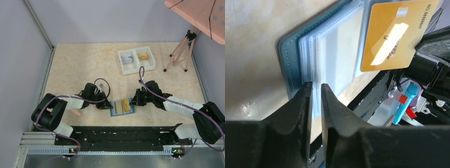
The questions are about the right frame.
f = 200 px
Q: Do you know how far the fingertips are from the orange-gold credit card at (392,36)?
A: ~8.8 centimetres
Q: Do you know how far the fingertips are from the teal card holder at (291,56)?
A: ~3.8 centimetres
